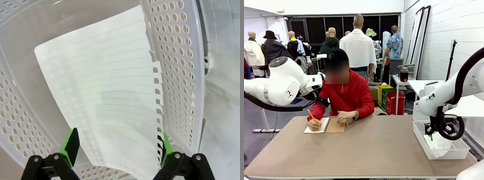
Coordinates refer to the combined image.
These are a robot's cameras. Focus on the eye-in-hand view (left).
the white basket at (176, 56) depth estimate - 137 mm
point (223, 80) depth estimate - 1064 mm
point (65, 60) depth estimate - 140 mm
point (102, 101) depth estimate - 172 mm
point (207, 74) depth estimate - 1241 mm
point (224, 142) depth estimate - 1205 mm
